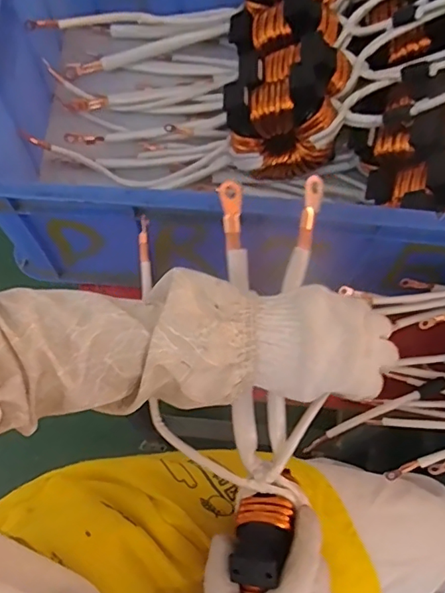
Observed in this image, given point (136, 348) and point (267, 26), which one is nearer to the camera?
point (136, 348)

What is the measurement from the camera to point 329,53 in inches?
24.88

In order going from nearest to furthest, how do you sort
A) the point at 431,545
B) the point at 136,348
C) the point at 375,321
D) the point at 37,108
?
the point at 136,348
the point at 375,321
the point at 431,545
the point at 37,108

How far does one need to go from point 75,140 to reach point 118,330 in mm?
479

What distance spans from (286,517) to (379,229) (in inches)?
11.44

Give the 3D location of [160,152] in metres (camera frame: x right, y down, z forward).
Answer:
(-0.084, -0.185, 0.742)

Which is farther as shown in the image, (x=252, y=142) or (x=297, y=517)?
(x=252, y=142)

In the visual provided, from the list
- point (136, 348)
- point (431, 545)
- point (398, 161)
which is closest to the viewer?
point (136, 348)

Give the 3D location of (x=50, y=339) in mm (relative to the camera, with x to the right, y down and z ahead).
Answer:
(-115, 31, 341)

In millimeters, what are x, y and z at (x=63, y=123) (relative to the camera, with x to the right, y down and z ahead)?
(-222, -230, 768)

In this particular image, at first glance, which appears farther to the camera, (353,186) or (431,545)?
(353,186)

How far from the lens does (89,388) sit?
349 mm

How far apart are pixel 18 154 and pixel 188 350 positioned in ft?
1.459

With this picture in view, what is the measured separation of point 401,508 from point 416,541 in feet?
0.109

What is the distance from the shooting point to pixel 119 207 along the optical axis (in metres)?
0.522

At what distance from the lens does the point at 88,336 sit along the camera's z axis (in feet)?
1.112

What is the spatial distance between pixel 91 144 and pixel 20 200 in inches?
9.61

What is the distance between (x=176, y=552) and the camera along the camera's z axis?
0.421 metres

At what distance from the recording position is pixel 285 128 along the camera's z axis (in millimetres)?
630

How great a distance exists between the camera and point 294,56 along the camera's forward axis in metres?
0.635

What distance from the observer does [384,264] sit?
1.944ft

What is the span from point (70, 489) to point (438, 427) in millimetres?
395

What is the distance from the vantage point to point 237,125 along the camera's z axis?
0.637 meters
